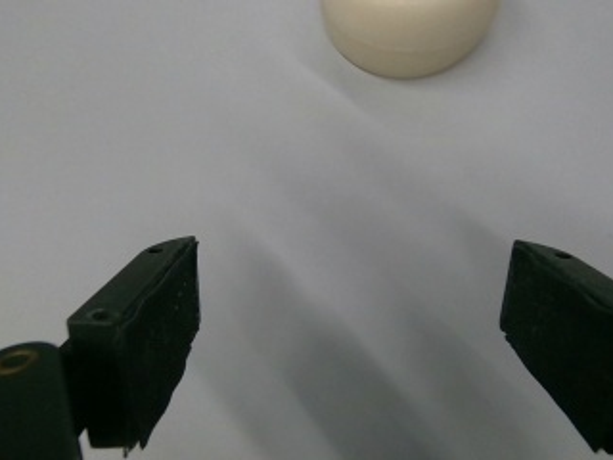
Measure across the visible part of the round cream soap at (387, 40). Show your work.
Actual size ≈ 5.7 cm
Edge pixels: (330, 40), (483, 40)
Apparent size = 483 − 330 = 153 px
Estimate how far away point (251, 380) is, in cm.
12.6
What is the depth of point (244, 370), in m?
0.127
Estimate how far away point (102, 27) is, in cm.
18.3
